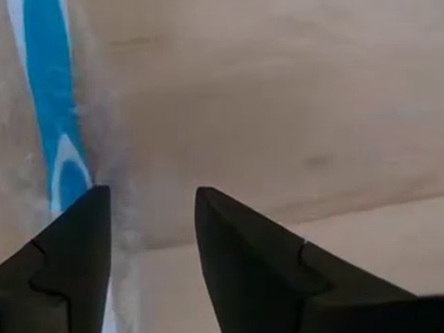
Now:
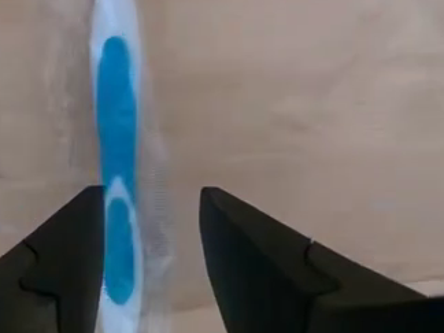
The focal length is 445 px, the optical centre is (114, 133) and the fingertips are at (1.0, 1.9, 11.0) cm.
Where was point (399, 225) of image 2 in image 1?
[424, 133]
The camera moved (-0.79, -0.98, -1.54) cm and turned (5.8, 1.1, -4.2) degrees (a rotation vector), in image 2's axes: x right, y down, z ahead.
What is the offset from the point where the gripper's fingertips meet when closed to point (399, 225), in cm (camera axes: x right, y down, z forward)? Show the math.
In image 1: (424, 133)
Lens distortion: small
With the camera's turn undone = (424, 133) rotated by (-5.8, -1.1, 4.2) degrees = (411, 200)
Disparity in y = 200 − 225 = -25 px
Pixels from centre = 200 − 133 = 67 px
Depth = (focal length × move down − pixels from centre × move ahead) / disparity = (445 × (-0.98) − 67 × (-1.54)) / (-25) = (-436.1 − (-103.18)) / (-25) = -332.92 / (-25) = 13.3 cm
Right of the camera = (x − centre x) × depth / focal length = (399 − 114) × 13.3 / 445 = 8.5 cm
Down from the camera = (y − centre y) × depth / focal length = (225 − 133) × 13.3 / 445 = 2.7 cm
Offset = (right, down, depth) − fingertips = (8.5, 2.7, 13.3) − (1.0, 1.9, 11.0) = (7.5, 0.8, 2.3) cm
Between the fingers? no
